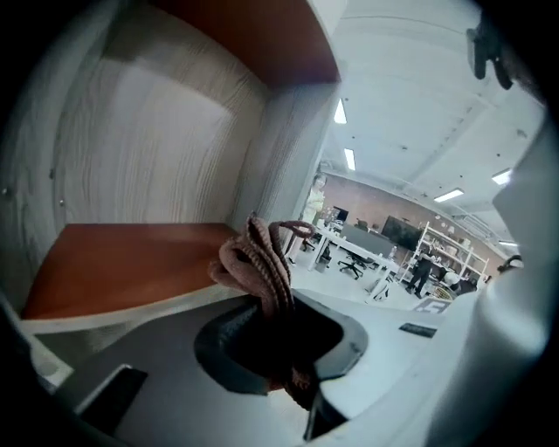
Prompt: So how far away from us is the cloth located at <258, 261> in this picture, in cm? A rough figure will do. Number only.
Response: 9

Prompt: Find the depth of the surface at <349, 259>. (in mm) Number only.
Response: 3307

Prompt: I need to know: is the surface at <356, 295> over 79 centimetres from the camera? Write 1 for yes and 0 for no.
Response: 1

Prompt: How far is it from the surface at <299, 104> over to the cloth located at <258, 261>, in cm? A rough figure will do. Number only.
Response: 21

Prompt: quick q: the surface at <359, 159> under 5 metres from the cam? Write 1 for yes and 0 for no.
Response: 1

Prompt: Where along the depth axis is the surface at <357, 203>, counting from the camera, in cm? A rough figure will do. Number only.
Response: 412

